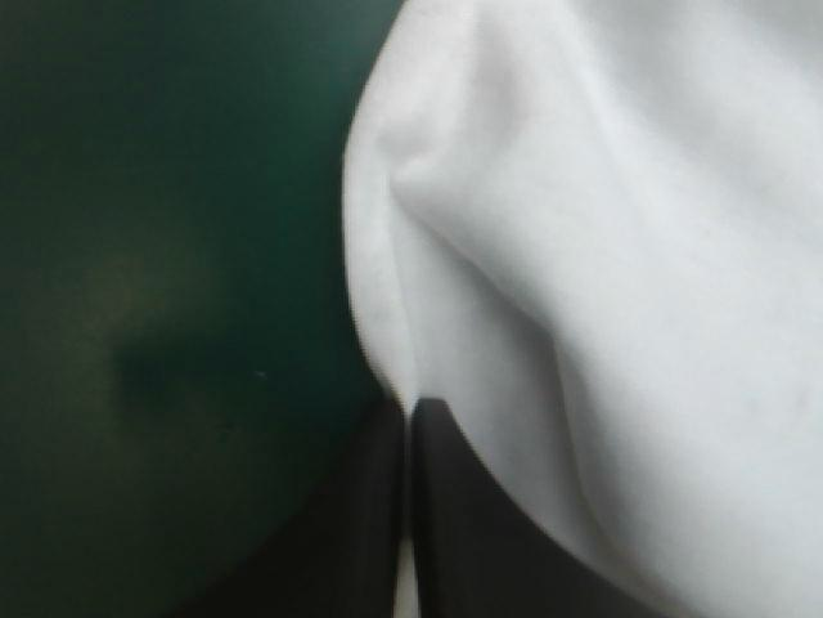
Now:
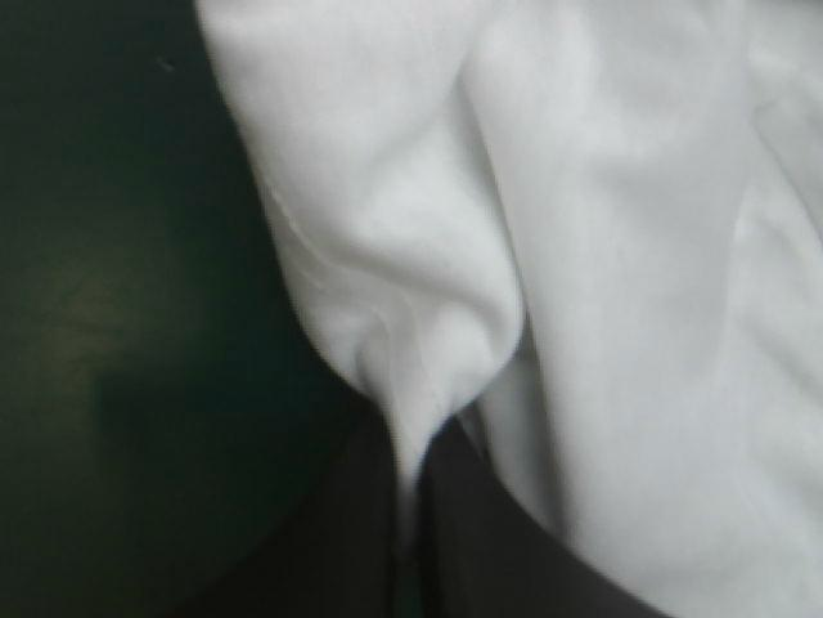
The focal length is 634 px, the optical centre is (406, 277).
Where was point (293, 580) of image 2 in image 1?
on the gripper
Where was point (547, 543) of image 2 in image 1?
on the gripper
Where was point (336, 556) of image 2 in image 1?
on the gripper
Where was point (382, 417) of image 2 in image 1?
on the gripper
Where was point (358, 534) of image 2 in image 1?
on the gripper
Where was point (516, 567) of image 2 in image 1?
on the gripper
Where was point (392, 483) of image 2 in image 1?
on the gripper
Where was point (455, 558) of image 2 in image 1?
on the gripper
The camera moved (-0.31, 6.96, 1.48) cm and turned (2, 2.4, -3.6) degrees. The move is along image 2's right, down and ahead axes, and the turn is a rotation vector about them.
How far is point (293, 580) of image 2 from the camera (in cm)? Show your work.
In image 1: it moves with the camera, so can't triangulate
Depth ≈ 6.4 cm
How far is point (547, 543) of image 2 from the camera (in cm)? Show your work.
In image 1: it moves with the camera, so can't triangulate
Depth ≈ 7.2 cm
